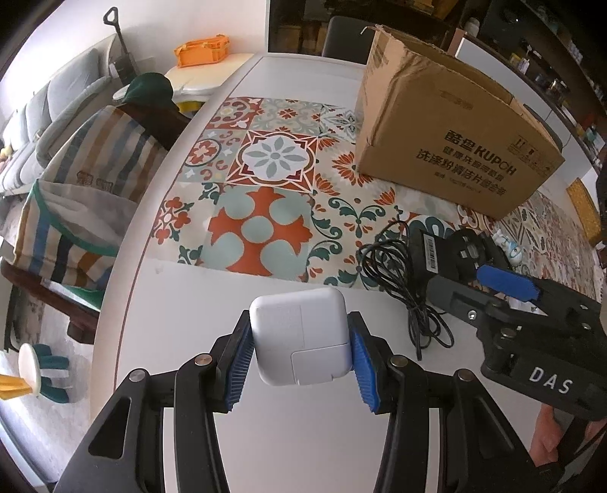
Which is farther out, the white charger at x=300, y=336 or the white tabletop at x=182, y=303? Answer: white tabletop
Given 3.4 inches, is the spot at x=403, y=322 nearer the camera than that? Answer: nope
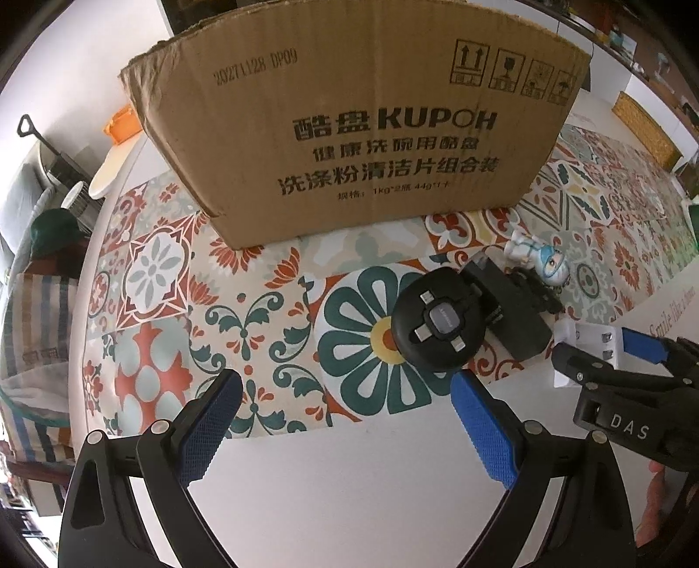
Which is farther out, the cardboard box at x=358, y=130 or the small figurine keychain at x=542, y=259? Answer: small figurine keychain
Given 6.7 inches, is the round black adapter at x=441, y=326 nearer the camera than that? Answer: yep
